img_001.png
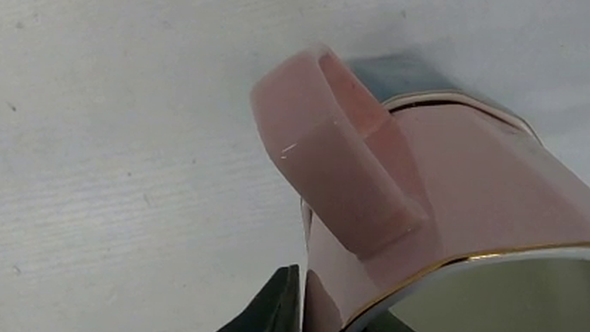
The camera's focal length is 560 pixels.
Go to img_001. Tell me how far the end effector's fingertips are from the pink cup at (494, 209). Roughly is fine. approx. 2 inches
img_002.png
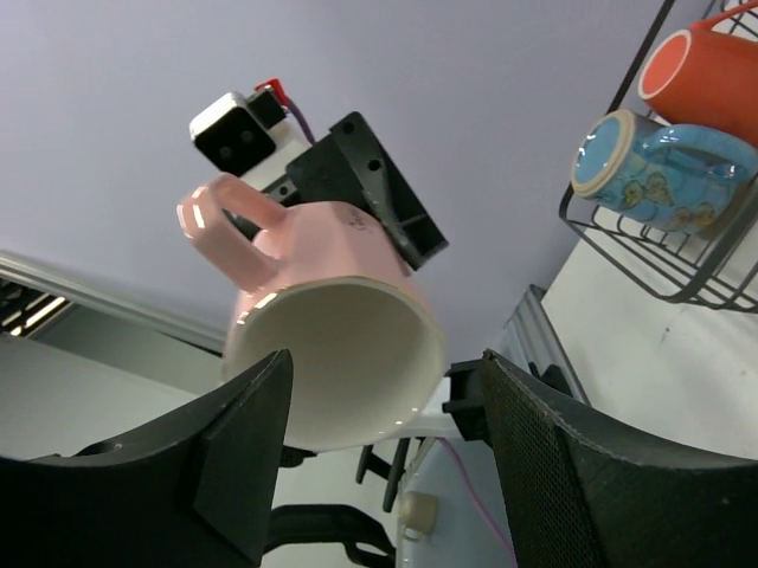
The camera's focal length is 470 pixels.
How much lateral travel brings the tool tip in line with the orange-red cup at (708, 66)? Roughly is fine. right: 10 inches
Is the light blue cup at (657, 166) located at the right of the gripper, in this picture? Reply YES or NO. YES
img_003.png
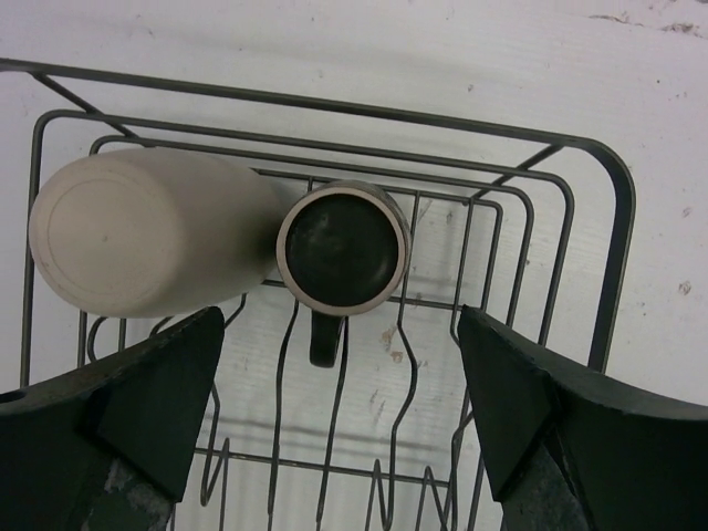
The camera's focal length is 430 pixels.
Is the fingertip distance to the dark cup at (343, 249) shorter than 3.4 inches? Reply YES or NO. YES
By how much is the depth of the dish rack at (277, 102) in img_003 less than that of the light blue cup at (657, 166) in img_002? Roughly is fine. 9 inches
